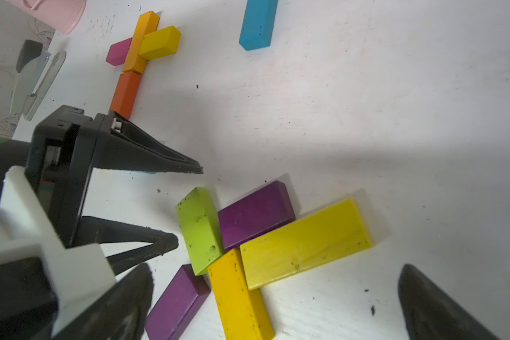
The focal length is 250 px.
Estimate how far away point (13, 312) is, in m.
0.085
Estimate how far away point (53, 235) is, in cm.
10.4
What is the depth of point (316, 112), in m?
0.197
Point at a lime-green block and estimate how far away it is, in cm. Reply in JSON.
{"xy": [196, 209], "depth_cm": 21.2}
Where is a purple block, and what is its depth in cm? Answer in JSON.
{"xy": [178, 304], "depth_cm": 19.7}
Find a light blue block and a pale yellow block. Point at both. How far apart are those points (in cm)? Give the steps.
Light blue block: pixel (261, 5), depth ≈ 24.5 cm
Pale yellow block: pixel (325, 237), depth ≈ 15.7 cm
Gap across the image ≈ 18.6 cm
Depth gap = 24.5 − 15.7 = 8.8 cm
Straight-line distance = √(gap across the image² + depth gap²) = √(18.6² + 8.8²) = 20.6 cm
